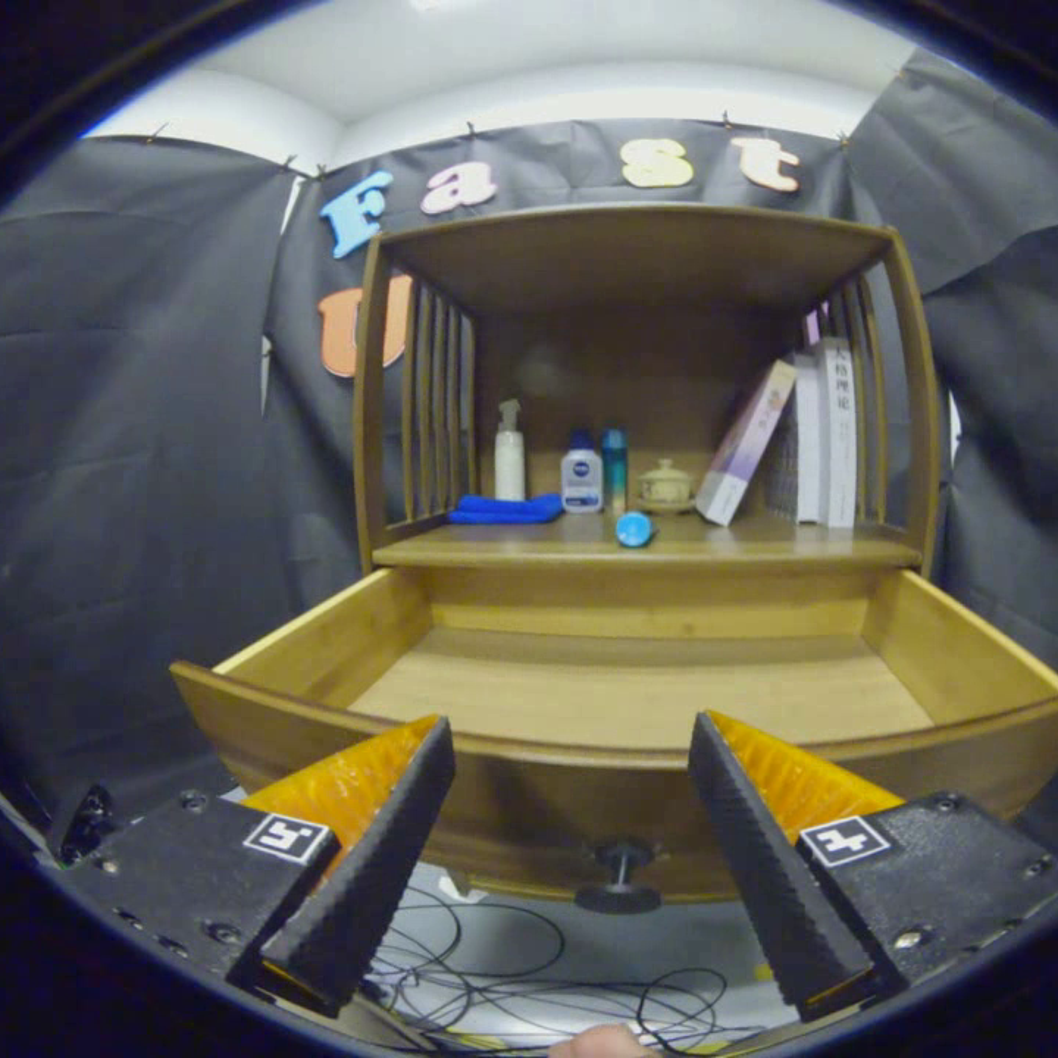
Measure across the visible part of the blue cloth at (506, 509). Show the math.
Real span ≈ 14.5 cm
Edges: (453, 510), (561, 508)
Apparent span = √((561 − 453)² + (510 − 508)²) = 108 px
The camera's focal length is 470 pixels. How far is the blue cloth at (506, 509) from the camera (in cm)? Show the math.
Distance from the camera = focal length × real span / apparent span = 470 × 14.5 / 108 = 63.1 cm
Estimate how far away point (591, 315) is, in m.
0.676
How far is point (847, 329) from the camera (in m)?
0.473
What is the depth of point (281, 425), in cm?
99.3
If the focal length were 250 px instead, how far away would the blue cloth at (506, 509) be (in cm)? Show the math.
Distance from the camera = focal length × real span / apparent span = 250 × 14.5 / 108 = 33.6 cm
